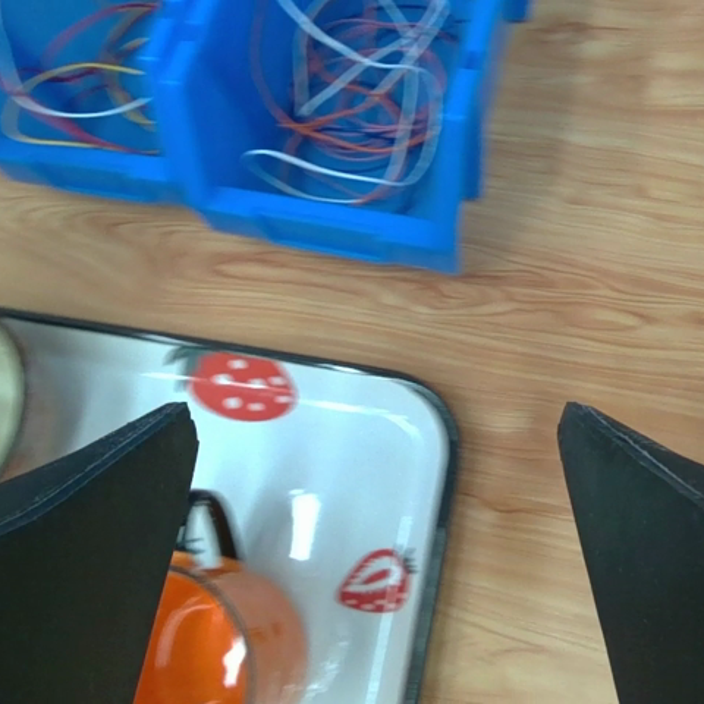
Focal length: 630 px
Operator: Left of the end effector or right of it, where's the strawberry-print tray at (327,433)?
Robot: Left.
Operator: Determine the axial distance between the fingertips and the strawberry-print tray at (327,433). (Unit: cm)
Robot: Around 10.3 centimetres.
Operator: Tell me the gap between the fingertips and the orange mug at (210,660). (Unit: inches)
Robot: Around 9.1 inches.
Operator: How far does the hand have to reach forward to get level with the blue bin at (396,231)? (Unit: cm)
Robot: Around 17.0 centimetres.
